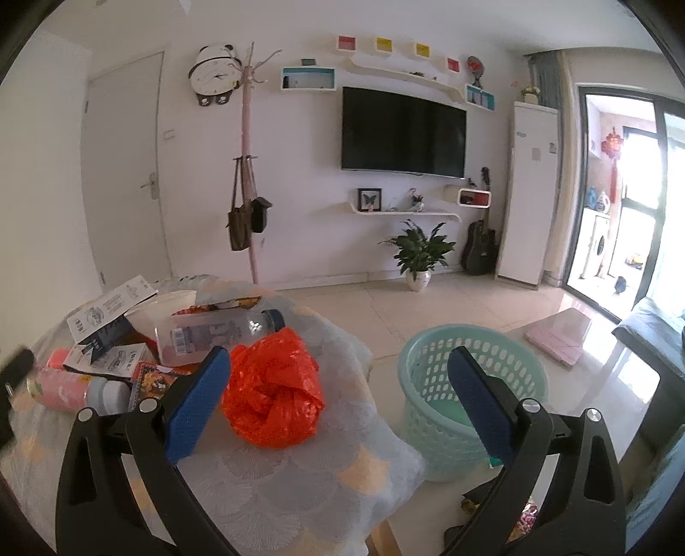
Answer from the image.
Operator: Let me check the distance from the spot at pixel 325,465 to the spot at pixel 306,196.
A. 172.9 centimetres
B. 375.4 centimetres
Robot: A
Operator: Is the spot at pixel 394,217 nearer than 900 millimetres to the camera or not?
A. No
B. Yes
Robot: A
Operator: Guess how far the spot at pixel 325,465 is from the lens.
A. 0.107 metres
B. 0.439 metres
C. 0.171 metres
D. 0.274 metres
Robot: C
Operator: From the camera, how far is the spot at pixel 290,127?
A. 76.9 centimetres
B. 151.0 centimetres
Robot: B
